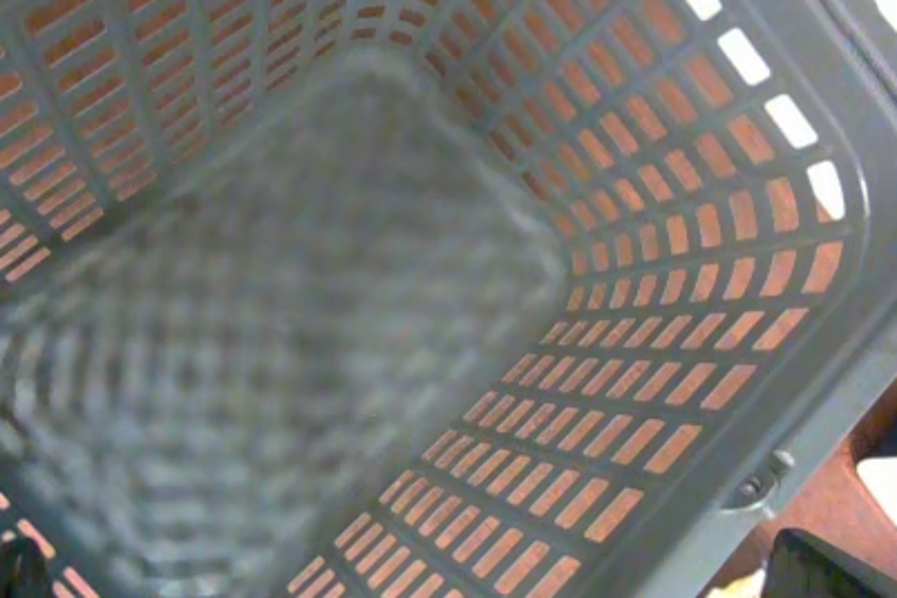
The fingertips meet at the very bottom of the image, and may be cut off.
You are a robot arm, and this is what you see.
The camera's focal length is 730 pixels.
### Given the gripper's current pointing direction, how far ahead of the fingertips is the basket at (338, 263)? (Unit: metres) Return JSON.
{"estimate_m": 0.365}

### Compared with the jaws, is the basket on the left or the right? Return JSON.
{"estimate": "left"}

